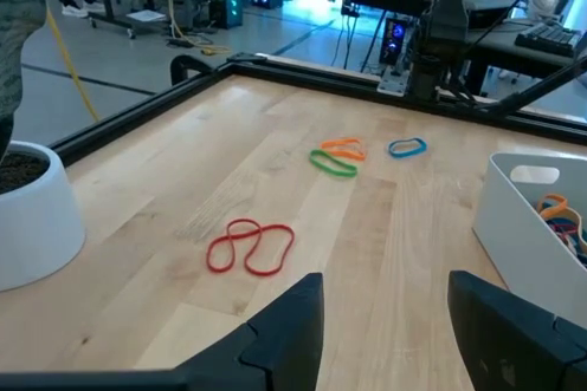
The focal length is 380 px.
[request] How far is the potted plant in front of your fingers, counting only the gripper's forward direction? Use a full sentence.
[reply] Along the gripper's pointing direction, the potted plant lies ahead of the fingertips by 5.6 in.
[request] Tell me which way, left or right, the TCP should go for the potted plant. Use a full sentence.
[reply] Measured against the claw, the potted plant lies left.
